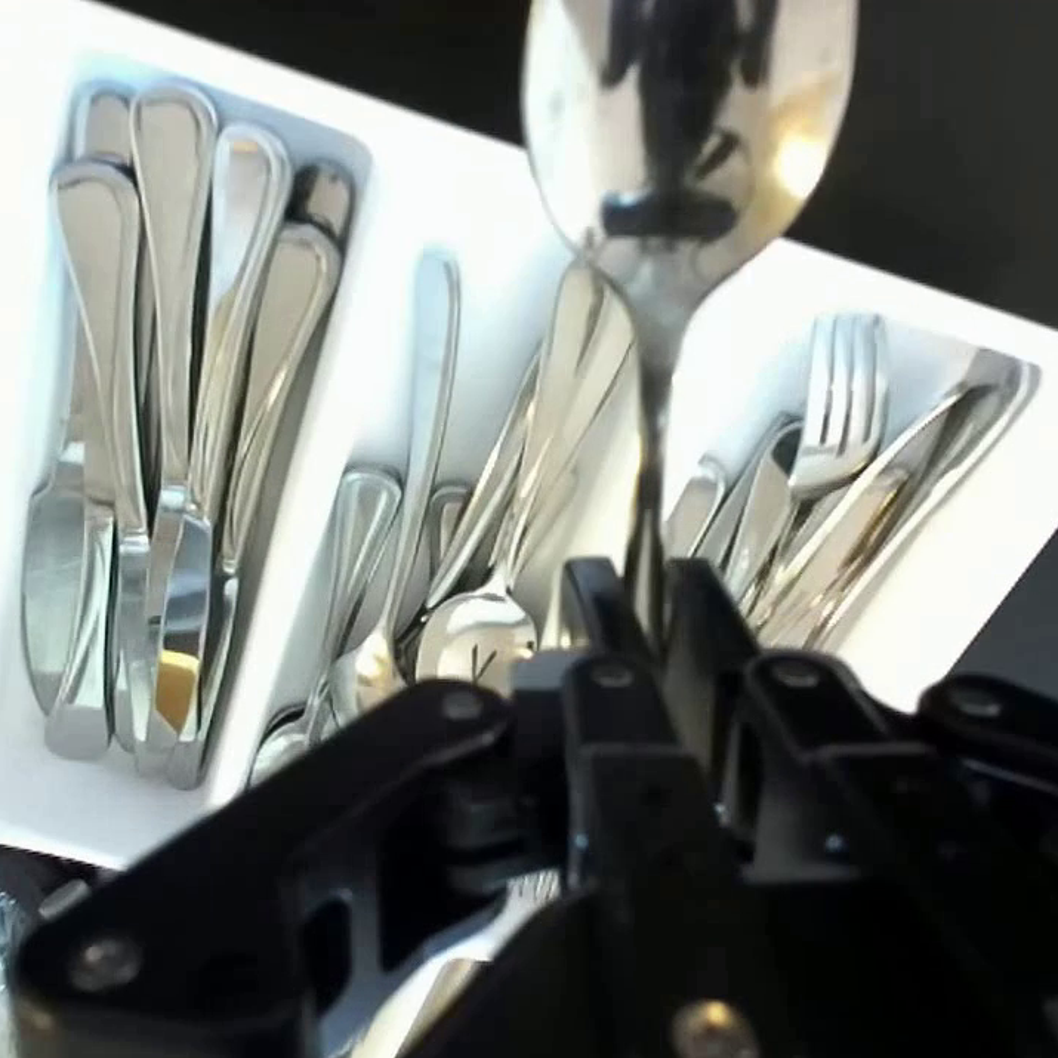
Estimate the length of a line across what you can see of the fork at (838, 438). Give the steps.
True size ≈ 2.1 cm
Opposite edges: (801, 433), (879, 445)
Size in pixels = √((879 − 801)² + (445 − 433)²) = 79 px
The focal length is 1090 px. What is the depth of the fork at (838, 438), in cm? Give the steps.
Distance = focal length × true size / size in pixels = 1090 × 2.1 / 79 = 29.0 cm
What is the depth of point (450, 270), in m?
0.296
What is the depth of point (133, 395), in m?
0.313
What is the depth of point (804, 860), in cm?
10.8
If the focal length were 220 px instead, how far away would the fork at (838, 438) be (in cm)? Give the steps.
Distance = focal length × true size / size in pixels = 220 × 2.1 / 79 = 5.8 cm
